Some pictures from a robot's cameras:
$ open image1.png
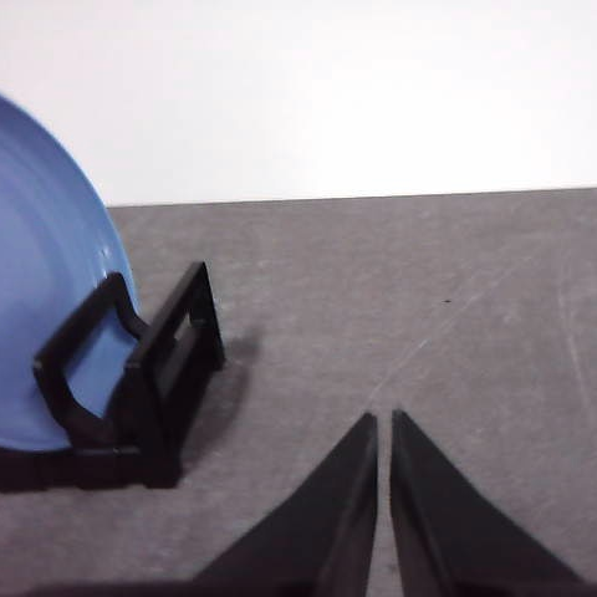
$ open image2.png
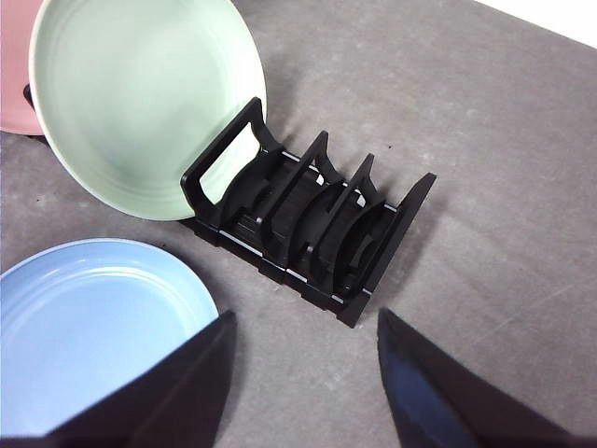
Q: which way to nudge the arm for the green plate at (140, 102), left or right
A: Left
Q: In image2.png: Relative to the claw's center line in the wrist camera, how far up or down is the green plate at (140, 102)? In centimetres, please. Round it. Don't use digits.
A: Up four centimetres
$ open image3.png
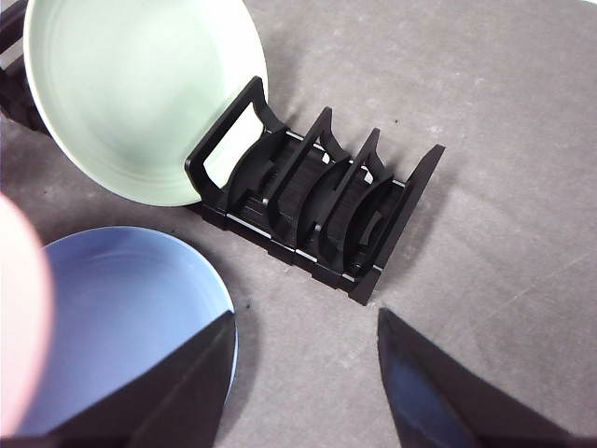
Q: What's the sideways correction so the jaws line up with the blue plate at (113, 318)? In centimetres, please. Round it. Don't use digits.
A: Left fifteen centimetres
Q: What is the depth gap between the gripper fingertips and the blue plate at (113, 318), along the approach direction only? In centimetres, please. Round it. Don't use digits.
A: Eighteen centimetres
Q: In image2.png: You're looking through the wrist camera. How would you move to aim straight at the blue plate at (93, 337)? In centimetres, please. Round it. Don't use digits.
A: Left sixteen centimetres, down thirteen centimetres
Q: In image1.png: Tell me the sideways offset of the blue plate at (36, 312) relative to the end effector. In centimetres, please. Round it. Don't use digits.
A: Left twenty centimetres
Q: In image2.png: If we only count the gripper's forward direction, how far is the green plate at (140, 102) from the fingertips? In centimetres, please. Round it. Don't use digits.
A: Twenty-four centimetres
